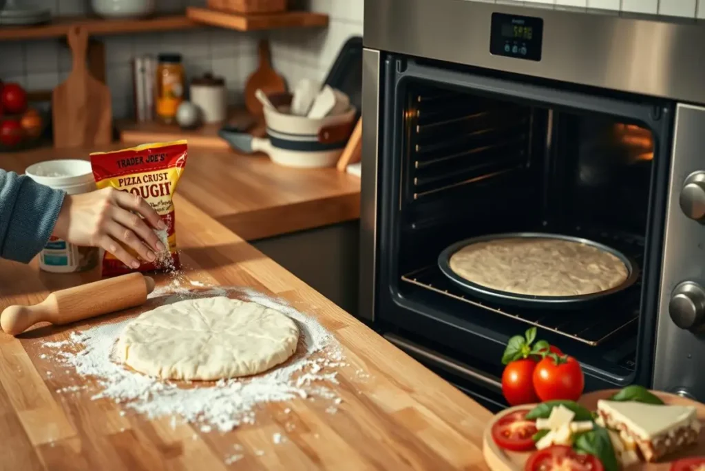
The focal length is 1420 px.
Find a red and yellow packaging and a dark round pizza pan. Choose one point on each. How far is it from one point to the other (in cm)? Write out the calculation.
Red and yellow packaging: pixel (148, 184), depth ≈ 243.6 cm
Dark round pizza pan: pixel (528, 297), depth ≈ 245.1 cm
Gap in the image plane ≈ 68.3 cm
Depth gap = 245.1 - 243.6 = 1.5 cm
Total distance = √(gap in the image plane² + depth gap²) = √(68.3² + 1.5²) = 68.3 cm
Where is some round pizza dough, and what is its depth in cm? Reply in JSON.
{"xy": [207, 339], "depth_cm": 217.2}
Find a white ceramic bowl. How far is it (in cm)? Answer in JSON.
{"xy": [301, 139], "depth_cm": 312.2}
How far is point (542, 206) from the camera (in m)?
2.891
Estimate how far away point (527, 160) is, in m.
2.854
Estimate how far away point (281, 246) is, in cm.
294.3
